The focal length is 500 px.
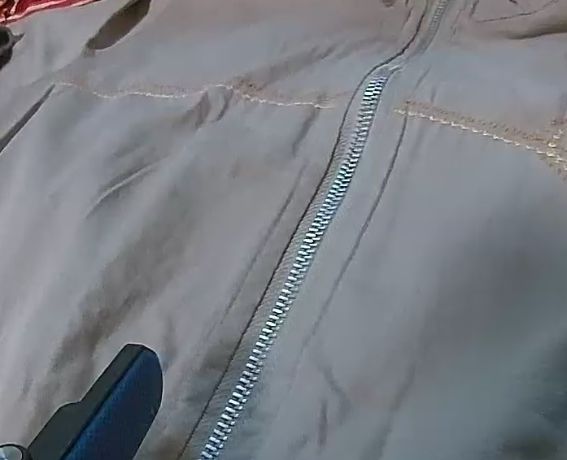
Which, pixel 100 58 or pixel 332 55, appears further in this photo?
pixel 100 58

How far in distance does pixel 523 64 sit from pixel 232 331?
16.6 cm

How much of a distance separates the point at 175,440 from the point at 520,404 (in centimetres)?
8.6

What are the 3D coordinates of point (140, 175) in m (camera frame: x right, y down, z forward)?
(-0.054, -0.020, 0.181)

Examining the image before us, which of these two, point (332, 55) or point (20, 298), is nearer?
point (20, 298)

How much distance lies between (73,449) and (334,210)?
4.33 inches

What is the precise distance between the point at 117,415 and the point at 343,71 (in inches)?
6.74

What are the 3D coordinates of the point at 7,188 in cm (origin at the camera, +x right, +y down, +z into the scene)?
(-12.9, -1.7, 20.8)

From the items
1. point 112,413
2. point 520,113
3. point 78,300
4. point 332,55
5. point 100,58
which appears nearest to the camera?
point 112,413

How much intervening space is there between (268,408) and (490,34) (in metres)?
0.203

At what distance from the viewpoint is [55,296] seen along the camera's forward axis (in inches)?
6.15

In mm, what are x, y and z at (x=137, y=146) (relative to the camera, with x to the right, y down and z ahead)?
(-59, -33, 195)

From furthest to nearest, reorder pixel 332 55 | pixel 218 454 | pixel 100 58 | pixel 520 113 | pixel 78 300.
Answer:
pixel 100 58, pixel 332 55, pixel 520 113, pixel 78 300, pixel 218 454

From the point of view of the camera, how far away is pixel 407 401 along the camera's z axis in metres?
0.113

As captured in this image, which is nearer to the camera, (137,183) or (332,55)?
(137,183)

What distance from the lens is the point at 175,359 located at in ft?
0.448

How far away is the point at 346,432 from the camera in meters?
0.111

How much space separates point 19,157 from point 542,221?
22.8 centimetres

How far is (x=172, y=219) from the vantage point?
16.8 cm

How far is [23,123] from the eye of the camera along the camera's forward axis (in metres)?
0.239

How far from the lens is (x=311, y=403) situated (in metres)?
0.120

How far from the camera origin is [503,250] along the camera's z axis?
0.455ft

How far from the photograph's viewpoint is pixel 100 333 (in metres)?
0.144
